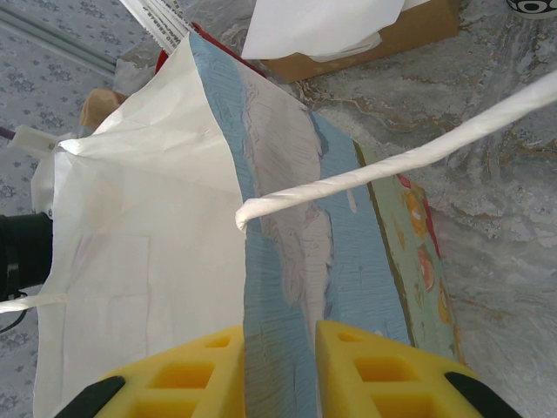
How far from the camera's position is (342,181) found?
0.087 metres

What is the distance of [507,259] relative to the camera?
0.269m

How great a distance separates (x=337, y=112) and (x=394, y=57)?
0.268 ft

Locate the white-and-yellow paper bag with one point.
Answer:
[148,244]

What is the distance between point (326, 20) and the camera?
36.6 centimetres

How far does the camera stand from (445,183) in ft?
1.011

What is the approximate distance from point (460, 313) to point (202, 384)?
275mm

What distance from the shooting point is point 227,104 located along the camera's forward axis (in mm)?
105

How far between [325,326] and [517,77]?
309mm

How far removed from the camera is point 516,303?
26.1 cm

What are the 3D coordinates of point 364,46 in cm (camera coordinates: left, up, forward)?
(-8.5, 16.3, 33.8)

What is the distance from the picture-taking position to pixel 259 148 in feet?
0.354

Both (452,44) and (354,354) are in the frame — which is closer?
(354,354)

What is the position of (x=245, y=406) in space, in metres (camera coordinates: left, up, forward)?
(0.008, -0.045, 0.076)

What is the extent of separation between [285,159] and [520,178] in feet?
0.810

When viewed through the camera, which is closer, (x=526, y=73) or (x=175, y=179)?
(x=175, y=179)

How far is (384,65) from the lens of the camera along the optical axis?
365 millimetres

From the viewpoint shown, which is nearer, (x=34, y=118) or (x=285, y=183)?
(x=285, y=183)
